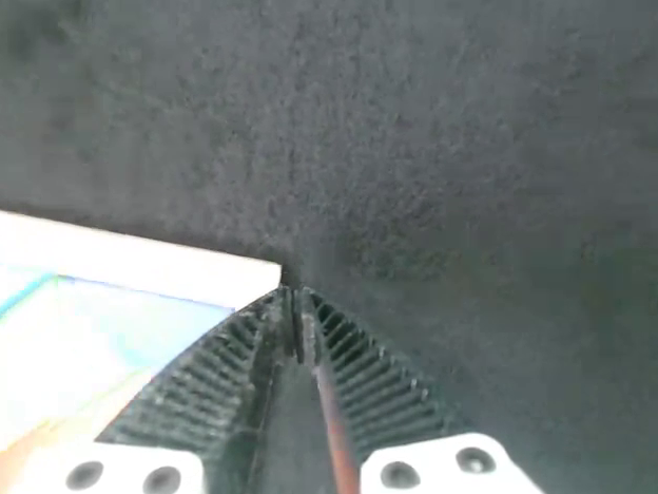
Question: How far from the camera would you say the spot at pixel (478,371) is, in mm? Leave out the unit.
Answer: 142

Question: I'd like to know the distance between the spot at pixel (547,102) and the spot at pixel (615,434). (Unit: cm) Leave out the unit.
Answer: 10.1

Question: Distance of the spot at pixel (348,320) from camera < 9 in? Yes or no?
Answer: yes

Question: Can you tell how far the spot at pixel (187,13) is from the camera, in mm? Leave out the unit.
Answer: 115

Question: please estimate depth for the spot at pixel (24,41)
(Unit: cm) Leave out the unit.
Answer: 12.0

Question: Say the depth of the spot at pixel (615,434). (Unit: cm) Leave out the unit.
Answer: 14.7

